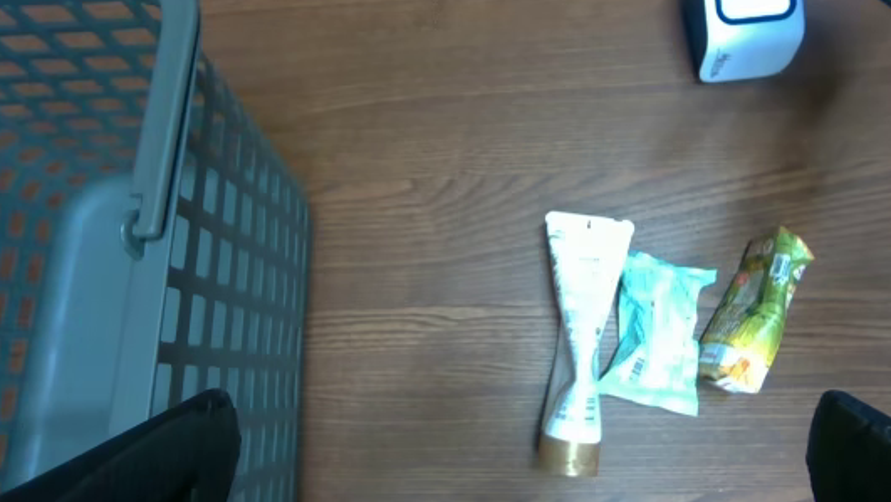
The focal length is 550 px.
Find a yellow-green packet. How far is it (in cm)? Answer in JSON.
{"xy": [744, 329], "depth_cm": 42.3}
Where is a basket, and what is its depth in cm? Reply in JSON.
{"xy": [145, 217], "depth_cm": 22.4}
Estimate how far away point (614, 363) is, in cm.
44.7
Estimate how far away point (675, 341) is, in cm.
44.3
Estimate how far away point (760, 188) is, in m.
0.51
